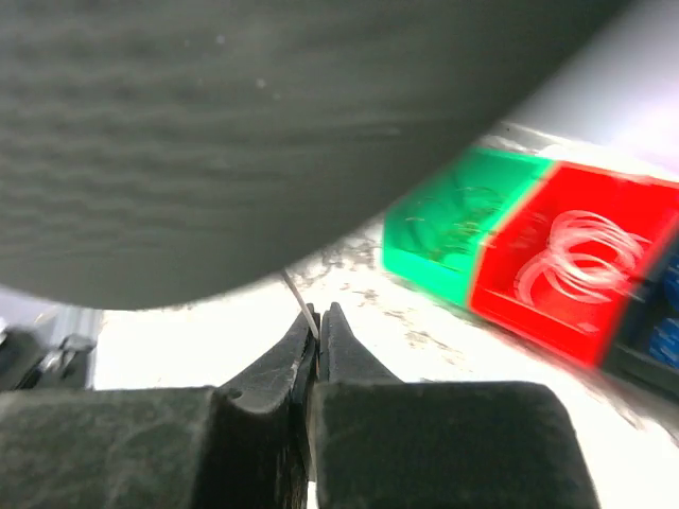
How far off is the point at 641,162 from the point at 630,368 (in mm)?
313

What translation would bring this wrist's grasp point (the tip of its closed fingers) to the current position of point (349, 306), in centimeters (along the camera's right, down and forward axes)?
(1.4, 4.0, 35.4)

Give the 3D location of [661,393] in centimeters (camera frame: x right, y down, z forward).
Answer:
(22.5, 9.6, 29.0)

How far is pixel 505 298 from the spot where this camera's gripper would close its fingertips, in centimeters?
27.4

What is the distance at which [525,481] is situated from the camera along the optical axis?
0.029 m

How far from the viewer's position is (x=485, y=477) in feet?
0.096

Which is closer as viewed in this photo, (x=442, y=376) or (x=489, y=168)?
(x=442, y=376)

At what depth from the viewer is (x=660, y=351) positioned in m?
0.328

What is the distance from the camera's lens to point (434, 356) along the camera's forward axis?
41.2 cm

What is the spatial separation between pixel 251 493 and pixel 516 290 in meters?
0.417

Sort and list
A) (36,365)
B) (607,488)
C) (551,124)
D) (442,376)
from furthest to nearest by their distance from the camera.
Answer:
(551,124) → (36,365) → (442,376) → (607,488)

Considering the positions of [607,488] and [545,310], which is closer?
[607,488]

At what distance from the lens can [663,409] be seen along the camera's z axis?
31.0 centimetres

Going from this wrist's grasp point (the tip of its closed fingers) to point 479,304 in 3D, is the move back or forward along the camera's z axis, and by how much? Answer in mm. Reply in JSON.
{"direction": "forward", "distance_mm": 245}

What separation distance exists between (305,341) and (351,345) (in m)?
0.012

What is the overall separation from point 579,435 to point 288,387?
330 millimetres

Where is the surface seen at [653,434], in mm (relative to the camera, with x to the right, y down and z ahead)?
(228, 130, 301)

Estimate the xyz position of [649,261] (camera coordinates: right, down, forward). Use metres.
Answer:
(0.233, 0.003, 0.312)

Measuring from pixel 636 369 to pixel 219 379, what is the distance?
0.415m

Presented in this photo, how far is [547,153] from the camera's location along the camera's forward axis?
57.4 cm

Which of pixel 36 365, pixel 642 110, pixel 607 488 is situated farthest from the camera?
pixel 36 365

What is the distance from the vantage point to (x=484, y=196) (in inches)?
20.86

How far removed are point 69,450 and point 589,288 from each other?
0.449 metres

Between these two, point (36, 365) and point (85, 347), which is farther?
point (85, 347)

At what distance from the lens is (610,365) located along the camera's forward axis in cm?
31.1

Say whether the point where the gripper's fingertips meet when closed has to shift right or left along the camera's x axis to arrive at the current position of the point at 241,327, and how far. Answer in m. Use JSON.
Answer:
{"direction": "left", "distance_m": 0.127}

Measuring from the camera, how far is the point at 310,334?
10.8 cm
